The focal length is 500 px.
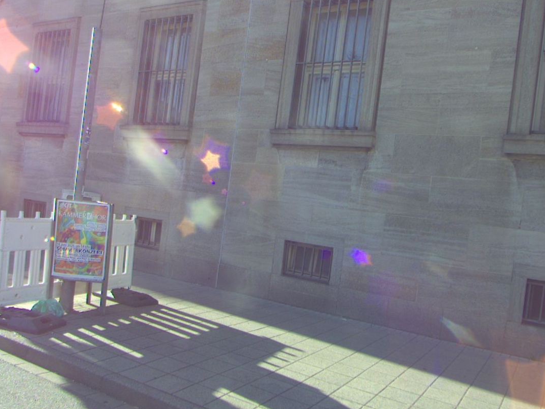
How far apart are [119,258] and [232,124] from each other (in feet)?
9.60

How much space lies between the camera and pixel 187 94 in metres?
8.93

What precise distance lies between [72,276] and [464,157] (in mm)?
5036

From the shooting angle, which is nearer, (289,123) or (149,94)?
(289,123)

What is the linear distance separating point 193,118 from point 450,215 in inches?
183

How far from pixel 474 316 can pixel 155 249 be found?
558 cm

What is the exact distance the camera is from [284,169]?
7.89 metres

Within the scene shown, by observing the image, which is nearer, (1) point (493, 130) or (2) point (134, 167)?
(1) point (493, 130)

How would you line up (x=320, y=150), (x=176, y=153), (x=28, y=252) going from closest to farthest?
(x=28, y=252)
(x=320, y=150)
(x=176, y=153)

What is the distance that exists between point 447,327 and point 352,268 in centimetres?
146

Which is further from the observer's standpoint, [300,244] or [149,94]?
[149,94]

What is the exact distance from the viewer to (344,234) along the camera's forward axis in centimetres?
729

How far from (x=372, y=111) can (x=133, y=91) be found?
4795 millimetres

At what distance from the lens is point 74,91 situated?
34.6ft

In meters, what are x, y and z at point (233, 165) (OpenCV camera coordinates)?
(-0.65, -0.63, 8.37)

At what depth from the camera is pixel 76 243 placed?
5.70 m

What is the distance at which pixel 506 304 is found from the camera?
20.2 feet

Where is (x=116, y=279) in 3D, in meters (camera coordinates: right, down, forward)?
(-2.12, 0.98, 6.77)

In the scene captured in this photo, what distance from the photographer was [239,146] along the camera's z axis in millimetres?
8327

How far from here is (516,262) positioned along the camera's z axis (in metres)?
6.18

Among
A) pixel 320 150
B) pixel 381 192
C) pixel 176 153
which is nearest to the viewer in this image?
pixel 381 192

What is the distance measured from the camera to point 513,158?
20.4ft

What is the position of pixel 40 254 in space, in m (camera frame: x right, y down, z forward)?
(-2.62, 0.54, 5.61)
